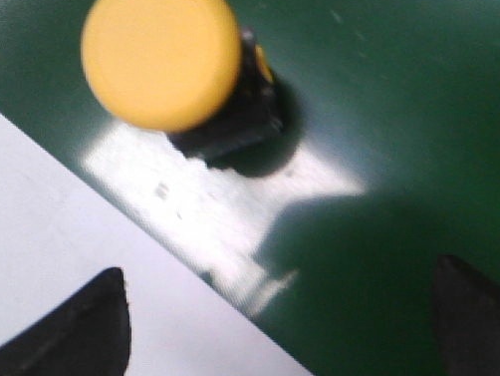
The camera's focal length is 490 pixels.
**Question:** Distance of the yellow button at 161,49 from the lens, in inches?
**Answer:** 3.5 inches.

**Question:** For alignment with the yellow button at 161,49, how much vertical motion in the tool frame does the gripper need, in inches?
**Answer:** Up: 2.3 inches.

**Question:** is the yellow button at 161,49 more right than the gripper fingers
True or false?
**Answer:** False.

